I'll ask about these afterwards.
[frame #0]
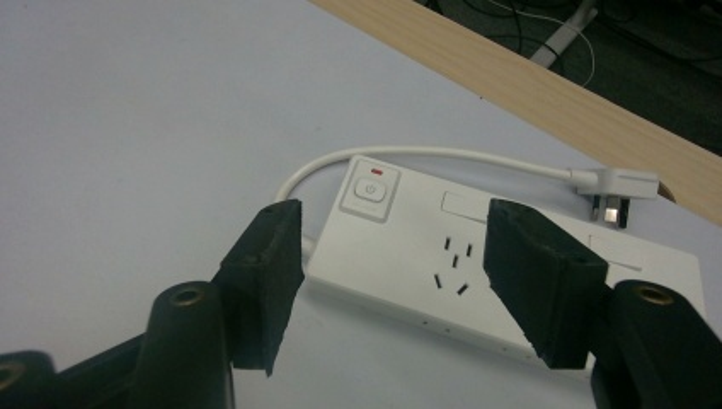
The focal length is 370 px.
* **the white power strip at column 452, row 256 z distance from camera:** 20.7 cm.
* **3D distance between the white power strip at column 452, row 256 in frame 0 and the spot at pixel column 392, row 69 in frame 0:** 17.8 cm.
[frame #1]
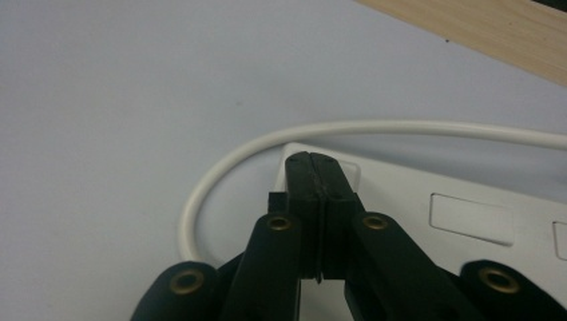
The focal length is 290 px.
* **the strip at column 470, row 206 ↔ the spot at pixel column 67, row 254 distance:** 17.5 cm.
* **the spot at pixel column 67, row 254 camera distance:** 13.3 cm.
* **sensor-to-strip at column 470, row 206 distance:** 11.1 cm.
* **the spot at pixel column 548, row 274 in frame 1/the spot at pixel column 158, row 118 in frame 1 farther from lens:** The spot at pixel column 158, row 118 in frame 1.
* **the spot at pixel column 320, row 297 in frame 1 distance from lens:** 9.2 cm.
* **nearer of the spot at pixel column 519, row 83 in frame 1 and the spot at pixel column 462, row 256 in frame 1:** The spot at pixel column 462, row 256 in frame 1.
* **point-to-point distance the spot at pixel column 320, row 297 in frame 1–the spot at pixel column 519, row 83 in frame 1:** 16.8 cm.
